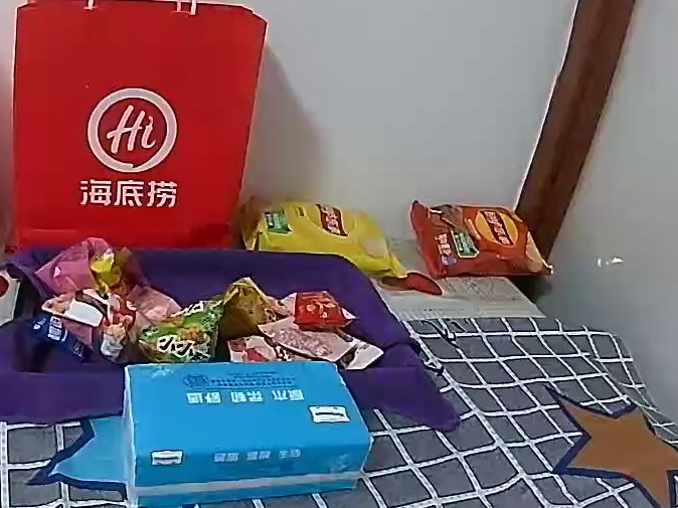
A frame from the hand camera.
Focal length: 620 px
At the same range, which of the red paper bag at x=133, y=97 or the blue tissue pack would return more points to a depth camera? The red paper bag.
If you could just squeeze the orange chip bag at x=463, y=237 through an opening, would the red paper bag at x=133, y=97 make it through that same opening? No.
For someone behind the camera facing the same way, is the purple cloth at x=15, y=383 on their right-hand side? No.
